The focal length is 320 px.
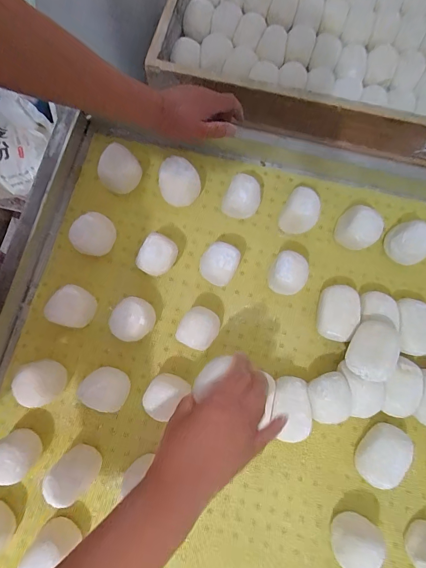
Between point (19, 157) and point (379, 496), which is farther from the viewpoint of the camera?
point (19, 157)

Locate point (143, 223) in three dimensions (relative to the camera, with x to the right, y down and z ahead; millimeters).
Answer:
(-109, -94, 502)

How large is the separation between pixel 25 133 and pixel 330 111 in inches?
45.55

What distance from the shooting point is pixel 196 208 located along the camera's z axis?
491mm

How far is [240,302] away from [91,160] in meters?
0.321

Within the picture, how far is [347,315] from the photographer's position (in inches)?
16.73

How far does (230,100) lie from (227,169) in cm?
9.7

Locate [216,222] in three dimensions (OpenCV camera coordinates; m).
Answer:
(0.006, -0.095, 0.497)

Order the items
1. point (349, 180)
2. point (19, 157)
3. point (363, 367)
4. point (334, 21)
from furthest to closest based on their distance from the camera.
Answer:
point (19, 157), point (334, 21), point (349, 180), point (363, 367)

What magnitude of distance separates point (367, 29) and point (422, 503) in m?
0.887

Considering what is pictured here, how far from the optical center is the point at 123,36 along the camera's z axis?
0.885 metres

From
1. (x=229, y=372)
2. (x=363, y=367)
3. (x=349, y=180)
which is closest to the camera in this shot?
(x=229, y=372)

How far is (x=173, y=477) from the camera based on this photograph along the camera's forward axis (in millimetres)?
270

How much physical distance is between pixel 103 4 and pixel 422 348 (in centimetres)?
114.7

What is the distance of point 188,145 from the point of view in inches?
19.94

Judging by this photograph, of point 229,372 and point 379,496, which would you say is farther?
point 379,496

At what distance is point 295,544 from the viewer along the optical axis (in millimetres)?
407

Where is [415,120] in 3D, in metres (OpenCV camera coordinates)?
(0.319, -0.257, 0.504)

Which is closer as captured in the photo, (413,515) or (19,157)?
(413,515)

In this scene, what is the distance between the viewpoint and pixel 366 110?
20.50 inches

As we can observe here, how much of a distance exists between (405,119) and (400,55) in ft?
0.595

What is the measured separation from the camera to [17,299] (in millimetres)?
462

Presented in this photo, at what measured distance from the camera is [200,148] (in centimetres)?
50.8
